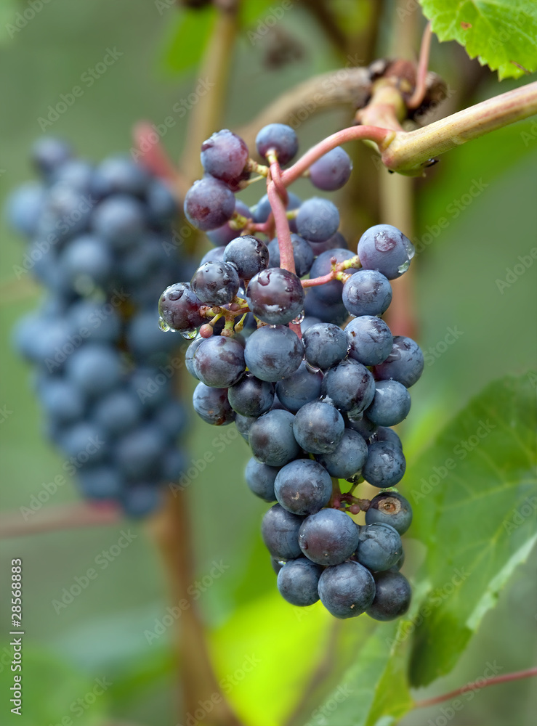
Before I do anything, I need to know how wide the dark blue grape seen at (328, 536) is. Approximately 14 mm
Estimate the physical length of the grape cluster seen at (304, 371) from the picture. Approximately 124 mm
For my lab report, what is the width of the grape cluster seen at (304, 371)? Approximately 57 mm
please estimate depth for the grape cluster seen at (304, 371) Approximately 255 mm
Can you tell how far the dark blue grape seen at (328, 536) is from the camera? Approximately 250 mm
